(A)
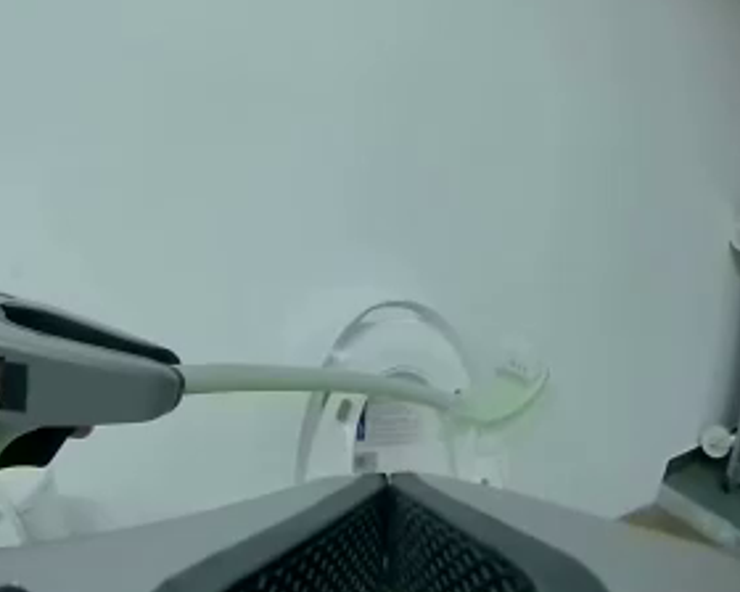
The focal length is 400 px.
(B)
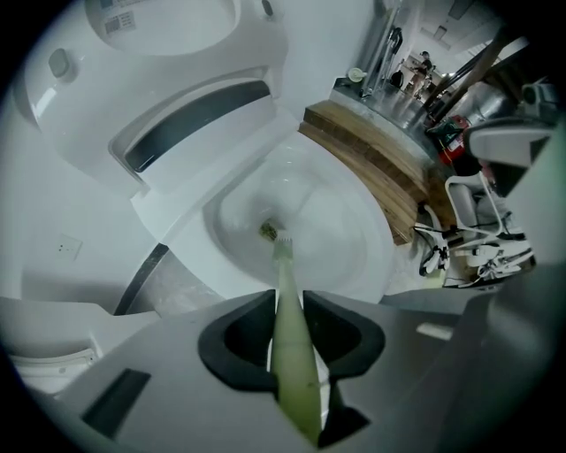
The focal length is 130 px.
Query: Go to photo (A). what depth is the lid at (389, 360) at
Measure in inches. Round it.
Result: 29 inches
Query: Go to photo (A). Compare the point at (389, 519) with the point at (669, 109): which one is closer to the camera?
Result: The point at (389, 519)
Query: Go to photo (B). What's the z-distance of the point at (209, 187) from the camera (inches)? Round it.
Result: 8 inches
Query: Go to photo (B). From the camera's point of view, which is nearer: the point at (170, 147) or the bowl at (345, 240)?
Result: The point at (170, 147)
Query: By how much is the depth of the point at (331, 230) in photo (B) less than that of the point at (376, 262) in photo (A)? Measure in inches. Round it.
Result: 17 inches
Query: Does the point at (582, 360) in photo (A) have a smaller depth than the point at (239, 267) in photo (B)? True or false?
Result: False
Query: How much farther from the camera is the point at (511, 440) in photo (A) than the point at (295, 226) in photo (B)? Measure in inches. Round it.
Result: 20 inches
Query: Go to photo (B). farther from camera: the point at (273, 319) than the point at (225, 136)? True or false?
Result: False
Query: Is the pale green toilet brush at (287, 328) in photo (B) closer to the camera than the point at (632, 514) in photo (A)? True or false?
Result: True
